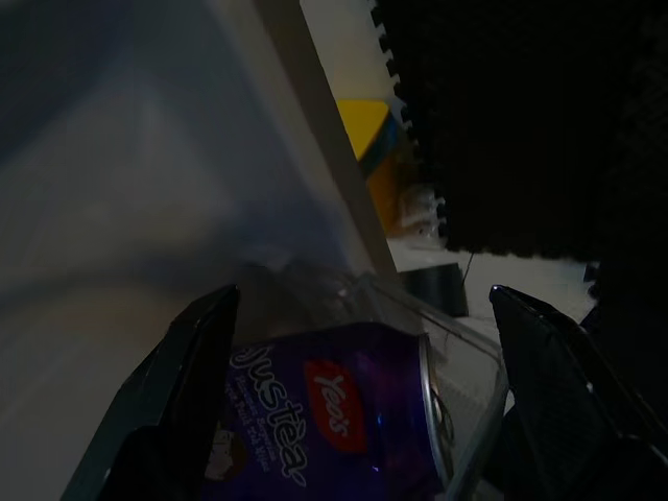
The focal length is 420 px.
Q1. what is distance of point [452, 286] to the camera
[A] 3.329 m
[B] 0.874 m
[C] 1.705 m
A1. B

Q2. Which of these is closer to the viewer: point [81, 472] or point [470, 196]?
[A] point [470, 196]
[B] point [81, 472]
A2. B

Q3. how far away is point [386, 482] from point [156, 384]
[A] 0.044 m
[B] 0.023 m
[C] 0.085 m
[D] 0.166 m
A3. C

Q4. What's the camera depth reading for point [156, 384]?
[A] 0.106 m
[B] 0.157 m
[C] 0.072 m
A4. C

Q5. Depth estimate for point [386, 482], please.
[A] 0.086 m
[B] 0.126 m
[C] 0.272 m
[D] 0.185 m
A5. B

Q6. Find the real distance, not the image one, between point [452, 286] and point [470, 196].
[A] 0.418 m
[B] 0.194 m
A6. B

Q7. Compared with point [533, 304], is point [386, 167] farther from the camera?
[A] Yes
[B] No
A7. A

